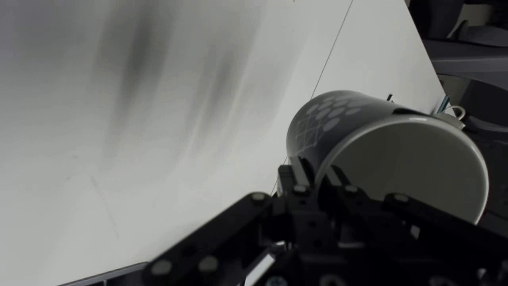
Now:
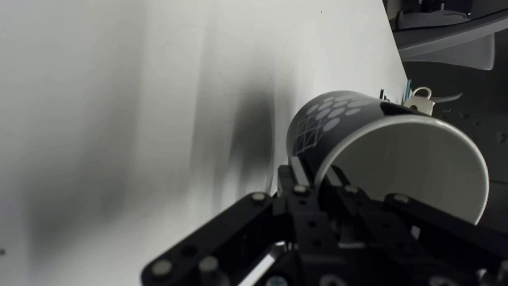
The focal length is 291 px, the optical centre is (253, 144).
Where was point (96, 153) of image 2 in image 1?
[20, 59]
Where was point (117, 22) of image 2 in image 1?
out of view
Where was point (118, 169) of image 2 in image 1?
[37, 75]
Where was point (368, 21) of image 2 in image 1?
[375, 18]
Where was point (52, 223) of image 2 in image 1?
out of view
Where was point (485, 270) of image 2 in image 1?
on the gripper
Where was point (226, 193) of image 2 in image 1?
[145, 125]
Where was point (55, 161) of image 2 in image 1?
out of view
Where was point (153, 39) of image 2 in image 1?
out of view
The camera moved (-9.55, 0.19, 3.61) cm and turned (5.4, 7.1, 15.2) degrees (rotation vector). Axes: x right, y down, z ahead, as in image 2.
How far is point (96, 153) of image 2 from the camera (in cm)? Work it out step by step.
Match in image 1: (20, 59)
Lens distortion: small
With the camera's turn undone = (20, 59) rotated by (-5.4, -7.1, -15.2) degrees = (-55, 155)
Disparity in x = -55 - 96 = -151 px
Pixels from centre = -55 - 253 = -308 px
Depth = (focal length * move right - pixels from centre * move ahead) / disparity = (291 * (-9.55) - (-308) * 3.61) / (-151) = (-2779.05 - (-1111.88)) / (-151) = -1667.17 / (-151) = 11.0 cm
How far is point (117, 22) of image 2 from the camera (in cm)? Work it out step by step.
Match in image 1: out of view, so can't triangulate
Depth ≈ 11.2 cm
